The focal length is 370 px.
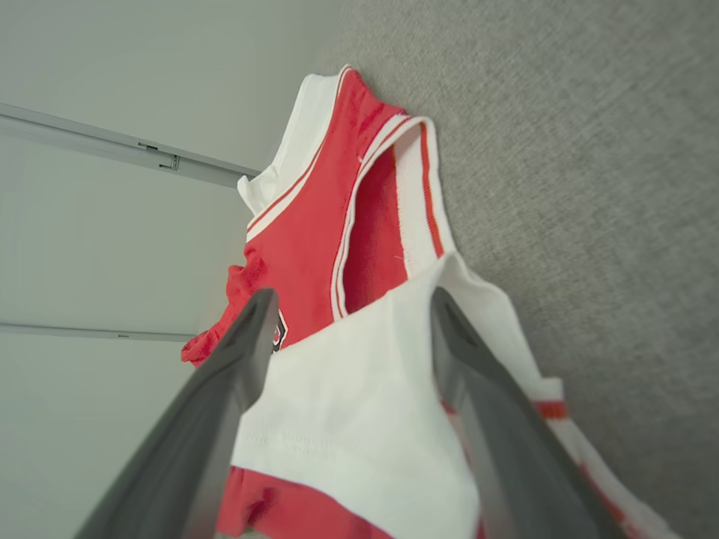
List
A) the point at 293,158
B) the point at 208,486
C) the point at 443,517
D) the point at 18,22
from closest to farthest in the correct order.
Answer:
the point at 208,486, the point at 443,517, the point at 293,158, the point at 18,22

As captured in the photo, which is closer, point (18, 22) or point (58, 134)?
point (18, 22)

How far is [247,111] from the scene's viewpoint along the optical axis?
63.5 centimetres

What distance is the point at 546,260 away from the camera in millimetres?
98

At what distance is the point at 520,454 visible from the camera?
6.5cm

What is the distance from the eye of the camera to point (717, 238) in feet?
0.236

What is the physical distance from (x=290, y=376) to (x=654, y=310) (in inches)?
4.70

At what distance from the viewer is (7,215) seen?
713mm

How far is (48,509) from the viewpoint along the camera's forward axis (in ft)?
2.860

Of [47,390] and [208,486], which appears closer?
[208,486]

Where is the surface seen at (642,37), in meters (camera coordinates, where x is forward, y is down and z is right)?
(0.085, -0.053, 0.065)

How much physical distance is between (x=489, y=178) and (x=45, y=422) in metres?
1.330

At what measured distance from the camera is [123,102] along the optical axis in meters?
0.583

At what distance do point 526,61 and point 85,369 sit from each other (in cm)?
128.5

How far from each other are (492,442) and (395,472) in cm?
5.1

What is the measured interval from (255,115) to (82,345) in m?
0.838

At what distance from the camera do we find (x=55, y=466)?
36.35 inches

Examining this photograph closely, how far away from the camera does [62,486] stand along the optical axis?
35.91 inches

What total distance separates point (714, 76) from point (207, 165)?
0.768 m

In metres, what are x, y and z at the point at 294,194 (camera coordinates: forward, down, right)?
(0.233, -0.048, -0.041)

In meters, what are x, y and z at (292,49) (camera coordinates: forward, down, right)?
(0.548, -0.335, -0.102)

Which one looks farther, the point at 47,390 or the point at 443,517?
the point at 47,390

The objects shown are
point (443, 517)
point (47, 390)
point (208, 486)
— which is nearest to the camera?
point (208, 486)
